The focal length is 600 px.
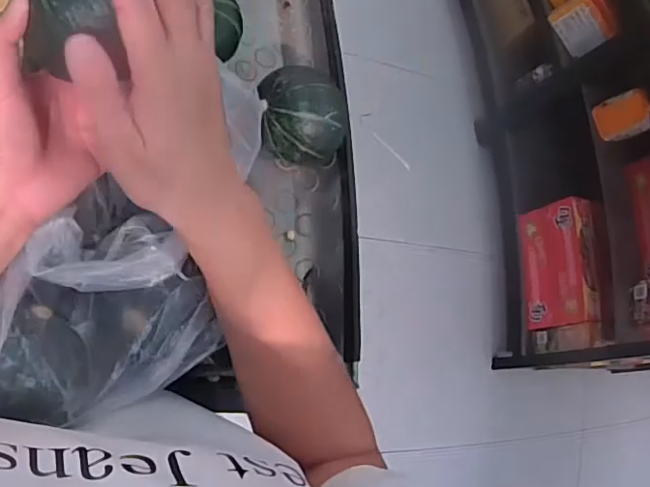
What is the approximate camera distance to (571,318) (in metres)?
1.691

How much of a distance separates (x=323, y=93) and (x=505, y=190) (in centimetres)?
156.9

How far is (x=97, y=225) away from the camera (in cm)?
36.6

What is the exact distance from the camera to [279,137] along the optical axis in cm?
52.4

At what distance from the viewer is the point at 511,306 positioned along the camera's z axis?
6.429 feet

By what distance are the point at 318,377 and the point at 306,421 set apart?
2.8cm

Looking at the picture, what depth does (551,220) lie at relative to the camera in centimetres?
175.5

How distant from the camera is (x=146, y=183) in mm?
277

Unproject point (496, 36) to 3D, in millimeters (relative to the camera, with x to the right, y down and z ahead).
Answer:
(677, -712, 2018)

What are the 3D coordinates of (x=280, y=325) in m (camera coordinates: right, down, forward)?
(-0.024, 0.046, 0.335)

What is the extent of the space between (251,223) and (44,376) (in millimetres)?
140

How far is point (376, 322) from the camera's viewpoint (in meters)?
1.822

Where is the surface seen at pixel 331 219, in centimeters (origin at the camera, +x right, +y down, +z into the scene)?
(0.7, -2.3, 57.1)

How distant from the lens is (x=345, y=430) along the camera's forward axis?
0.368 m

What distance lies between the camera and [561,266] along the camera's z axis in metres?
1.706
